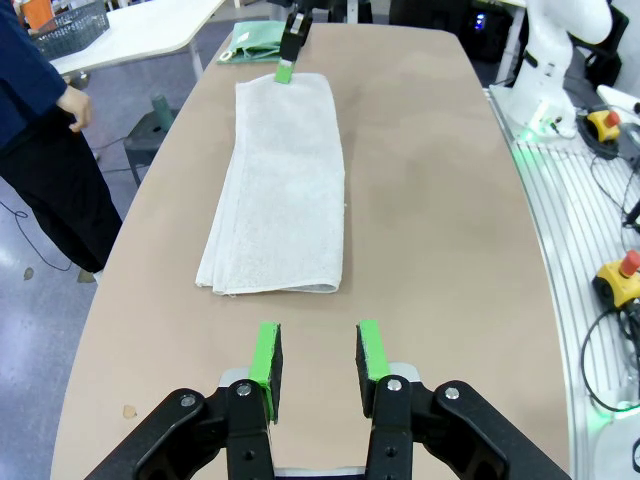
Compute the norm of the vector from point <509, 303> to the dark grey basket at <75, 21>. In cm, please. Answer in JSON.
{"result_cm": 150.2}

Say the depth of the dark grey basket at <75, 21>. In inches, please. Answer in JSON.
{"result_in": 35.6}

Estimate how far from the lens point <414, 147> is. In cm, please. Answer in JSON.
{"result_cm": 54.6}

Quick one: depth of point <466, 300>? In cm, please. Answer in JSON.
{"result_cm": 40.2}

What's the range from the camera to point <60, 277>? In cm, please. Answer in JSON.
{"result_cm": 147.4}

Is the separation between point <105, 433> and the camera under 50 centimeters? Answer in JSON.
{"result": true}

